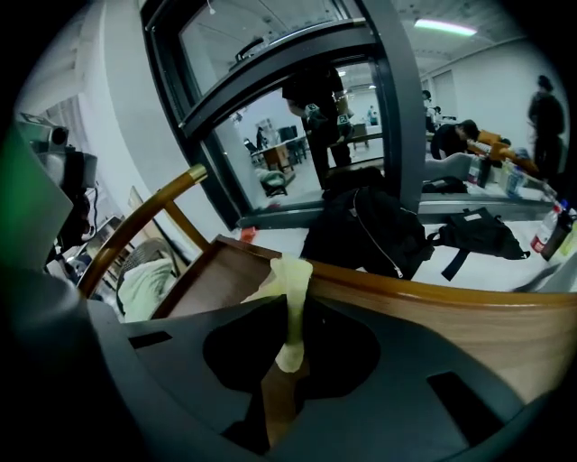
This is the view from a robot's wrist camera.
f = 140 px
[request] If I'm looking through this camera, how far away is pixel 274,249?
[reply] 61.1 cm
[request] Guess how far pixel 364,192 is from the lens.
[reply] 40.8 cm
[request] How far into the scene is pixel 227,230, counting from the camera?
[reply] 81.7 cm
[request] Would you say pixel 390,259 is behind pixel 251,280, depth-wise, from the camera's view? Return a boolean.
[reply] true
